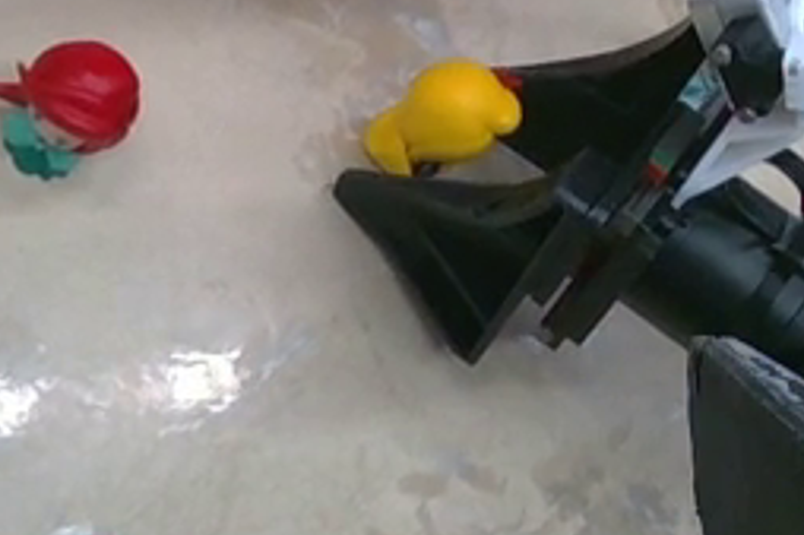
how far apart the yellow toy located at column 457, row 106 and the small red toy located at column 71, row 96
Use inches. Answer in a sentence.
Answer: They're about 5 in apart.
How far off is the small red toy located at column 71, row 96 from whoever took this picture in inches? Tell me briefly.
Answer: About 14 in.
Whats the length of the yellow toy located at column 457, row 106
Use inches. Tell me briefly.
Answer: Around 2 in long.
